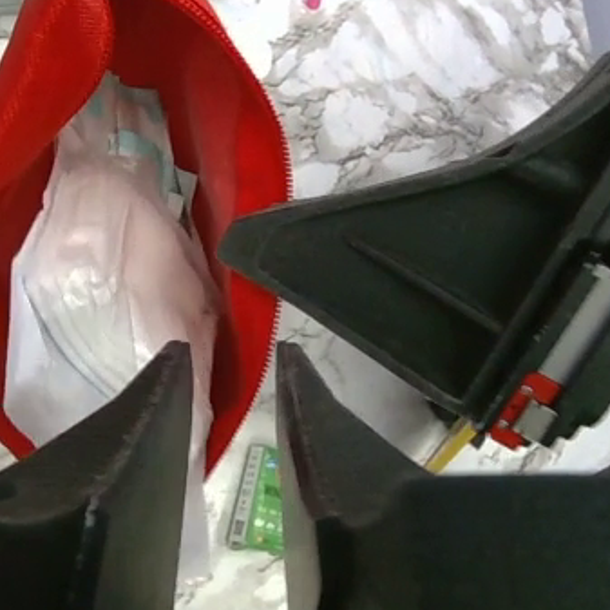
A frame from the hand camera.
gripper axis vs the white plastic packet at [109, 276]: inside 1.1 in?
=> No
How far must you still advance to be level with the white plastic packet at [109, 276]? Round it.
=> Around 4 cm
